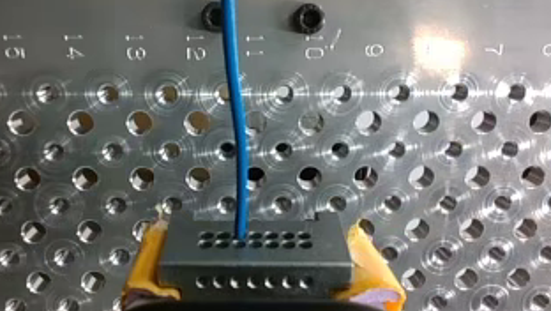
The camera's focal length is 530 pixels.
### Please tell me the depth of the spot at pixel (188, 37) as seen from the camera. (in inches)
~7.0 inches.

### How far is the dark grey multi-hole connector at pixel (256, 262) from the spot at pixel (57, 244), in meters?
~0.116 meters.

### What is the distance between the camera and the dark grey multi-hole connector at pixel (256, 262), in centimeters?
~10.5 centimeters.

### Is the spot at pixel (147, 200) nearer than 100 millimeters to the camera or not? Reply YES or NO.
NO.

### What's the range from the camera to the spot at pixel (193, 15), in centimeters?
~17.6 centimeters.

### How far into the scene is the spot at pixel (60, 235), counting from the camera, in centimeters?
~19.0 centimeters.

